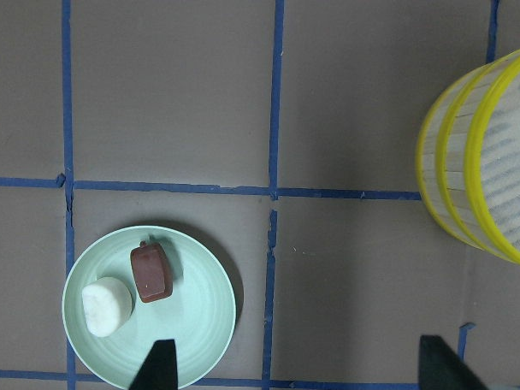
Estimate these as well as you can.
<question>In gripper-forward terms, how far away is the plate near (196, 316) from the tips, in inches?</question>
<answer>Looks like 12.3 in.</answer>
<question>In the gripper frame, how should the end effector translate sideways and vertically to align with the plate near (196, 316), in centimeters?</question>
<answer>You'd move 9.7 cm to the left and 11.3 cm down.</answer>
